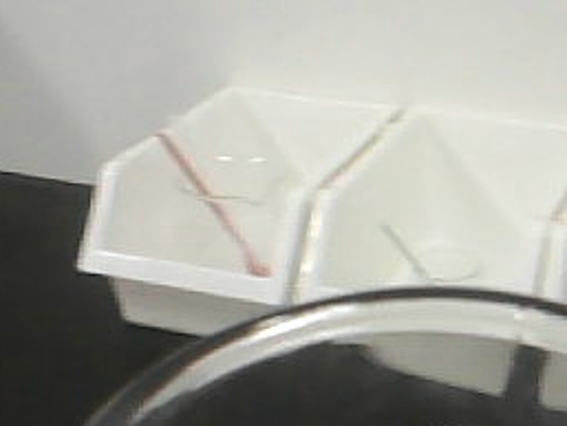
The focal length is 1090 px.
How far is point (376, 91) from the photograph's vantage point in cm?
87.3

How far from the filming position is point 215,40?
0.920m

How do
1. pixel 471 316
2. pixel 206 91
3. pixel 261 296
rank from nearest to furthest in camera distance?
pixel 471 316
pixel 261 296
pixel 206 91

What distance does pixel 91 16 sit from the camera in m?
0.963

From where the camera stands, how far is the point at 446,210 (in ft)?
2.797

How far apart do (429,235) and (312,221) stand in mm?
158

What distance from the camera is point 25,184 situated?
1042mm

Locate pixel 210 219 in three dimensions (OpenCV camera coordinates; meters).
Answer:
(-0.053, 0.006, 0.819)

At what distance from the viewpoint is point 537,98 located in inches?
32.03

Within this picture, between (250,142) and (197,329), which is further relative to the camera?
(250,142)

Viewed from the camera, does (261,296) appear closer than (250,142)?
Yes

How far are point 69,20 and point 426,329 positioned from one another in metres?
0.893

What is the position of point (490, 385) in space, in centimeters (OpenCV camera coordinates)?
(2.4, 2.0, 12.3)

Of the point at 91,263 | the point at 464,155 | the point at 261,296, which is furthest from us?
the point at 464,155

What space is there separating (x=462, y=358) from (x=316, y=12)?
2.515 ft

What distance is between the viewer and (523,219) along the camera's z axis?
0.831 metres

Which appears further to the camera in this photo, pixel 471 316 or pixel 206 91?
pixel 206 91

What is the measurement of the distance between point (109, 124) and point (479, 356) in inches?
35.48

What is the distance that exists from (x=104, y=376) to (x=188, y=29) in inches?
12.75

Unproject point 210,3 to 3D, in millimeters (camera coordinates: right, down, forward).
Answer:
(-56, -167, 908)

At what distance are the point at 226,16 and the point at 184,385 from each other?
808 mm

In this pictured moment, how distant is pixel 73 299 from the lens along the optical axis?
0.836 meters

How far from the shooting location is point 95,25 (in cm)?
96.5
